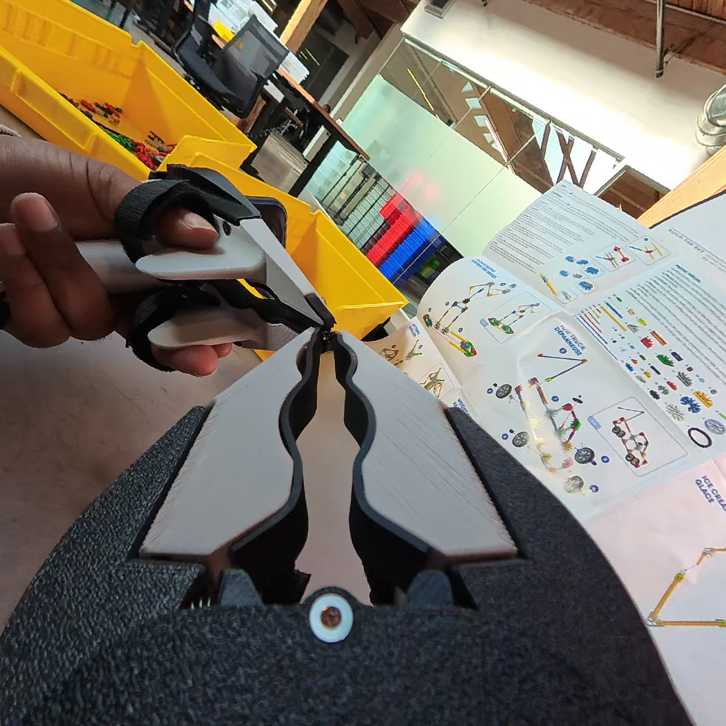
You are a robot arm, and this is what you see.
In the real scene, the surface at (633,491) and the yellow bin at (39,54) are separated by 76.2 cm, point to point.
The surface at (599,119) is farther from the camera than the surface at (440,336) by 330.5 cm.
Looking through the camera, the yellow bin at (39,54) is about 41.1 cm away.
The camera is separated from the surface at (218,494) by 7.1 cm.
The estimated depth of the surface at (546,275) from the camera is 49.3 cm.
Comparing how far the surface at (633,491) and the surface at (484,91) are from the camera, the farther is the surface at (484,91).
From the lens, the surface at (268,174) is about 459.3 cm away.
